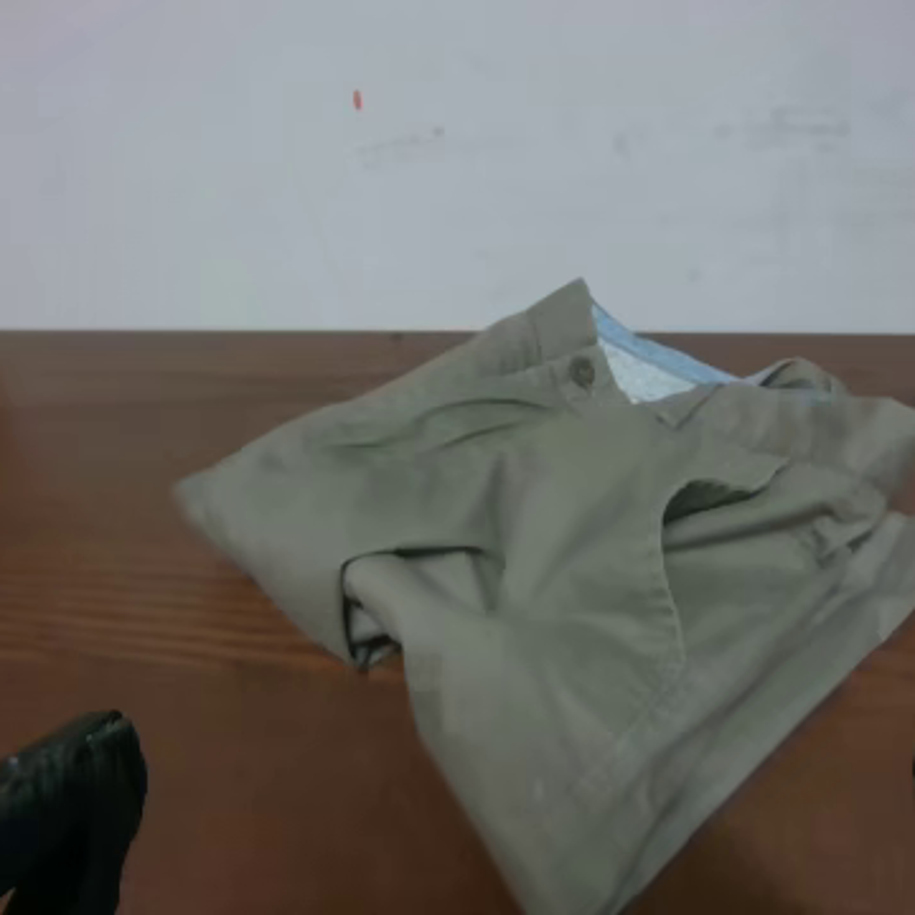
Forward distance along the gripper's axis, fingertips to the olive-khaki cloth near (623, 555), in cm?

18.5

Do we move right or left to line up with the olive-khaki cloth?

right

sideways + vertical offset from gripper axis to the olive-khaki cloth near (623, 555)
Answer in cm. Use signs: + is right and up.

[3.3, -9.2]

